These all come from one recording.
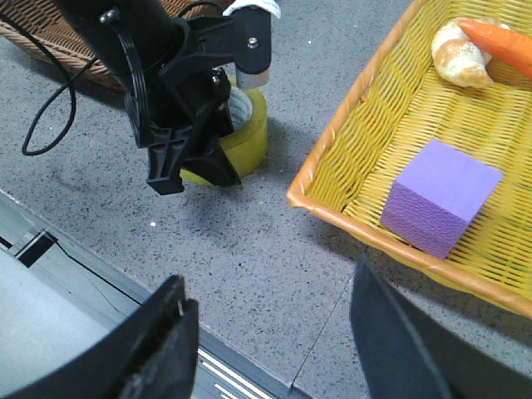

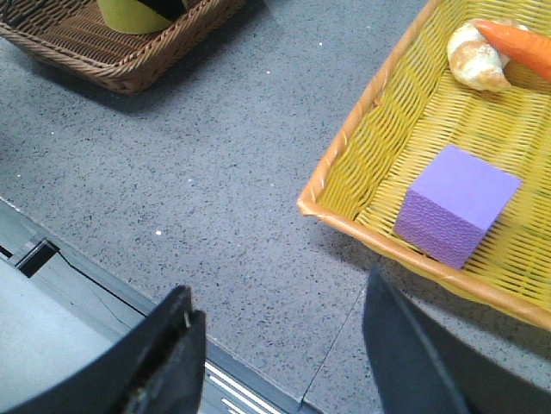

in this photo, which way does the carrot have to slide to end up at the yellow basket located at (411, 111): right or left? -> Left
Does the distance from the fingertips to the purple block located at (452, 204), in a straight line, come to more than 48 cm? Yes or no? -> No
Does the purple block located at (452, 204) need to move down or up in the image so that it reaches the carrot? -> Up
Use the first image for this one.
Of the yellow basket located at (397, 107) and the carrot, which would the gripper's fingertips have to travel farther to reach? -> The carrot
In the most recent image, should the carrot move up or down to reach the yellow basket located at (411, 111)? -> Down
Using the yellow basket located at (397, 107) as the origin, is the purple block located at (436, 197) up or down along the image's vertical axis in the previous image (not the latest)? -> Down
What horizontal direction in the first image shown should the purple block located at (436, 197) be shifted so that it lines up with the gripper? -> Left
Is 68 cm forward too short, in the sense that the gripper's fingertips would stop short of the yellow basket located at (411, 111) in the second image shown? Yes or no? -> No
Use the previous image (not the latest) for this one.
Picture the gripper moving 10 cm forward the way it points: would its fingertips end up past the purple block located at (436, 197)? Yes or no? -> No
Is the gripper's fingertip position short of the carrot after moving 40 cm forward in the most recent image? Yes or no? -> No
